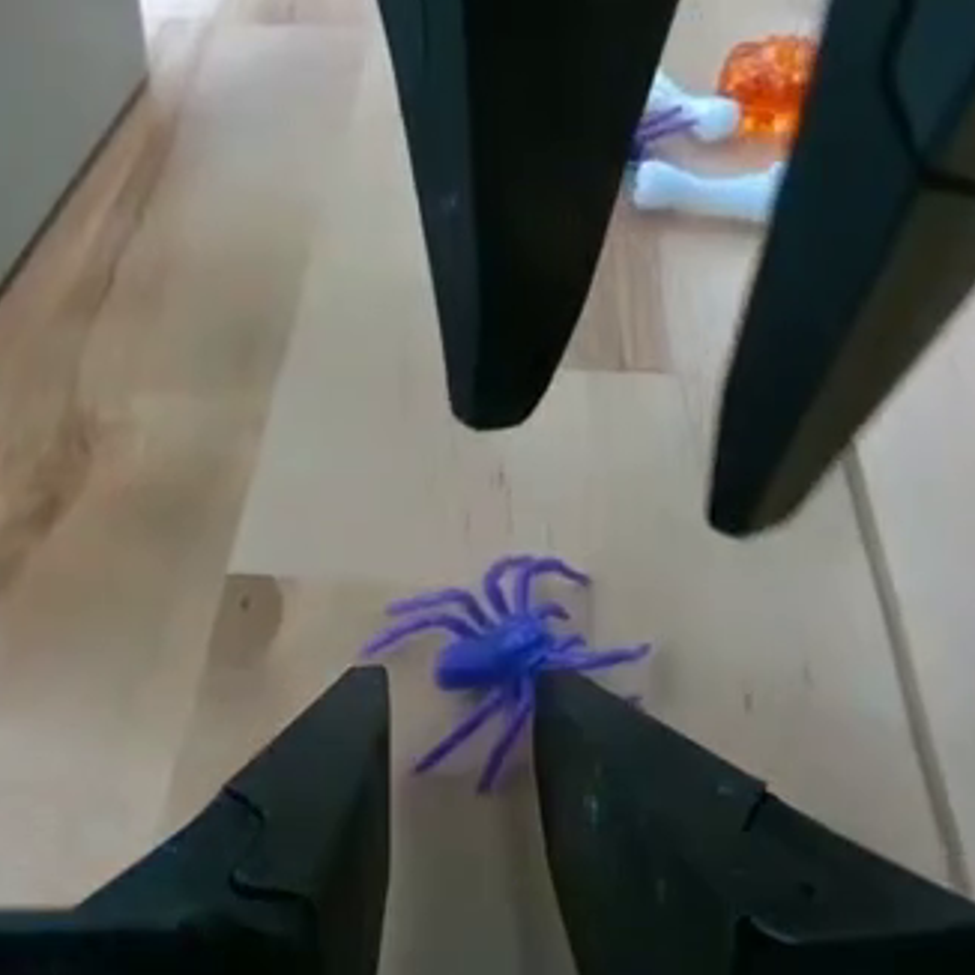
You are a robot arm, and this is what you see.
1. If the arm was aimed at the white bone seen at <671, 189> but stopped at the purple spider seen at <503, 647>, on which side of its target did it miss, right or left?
left
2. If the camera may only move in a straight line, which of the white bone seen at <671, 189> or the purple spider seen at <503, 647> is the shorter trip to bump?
the purple spider
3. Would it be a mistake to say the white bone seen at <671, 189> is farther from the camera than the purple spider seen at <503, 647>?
no
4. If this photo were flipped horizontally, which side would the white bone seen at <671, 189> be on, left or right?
left
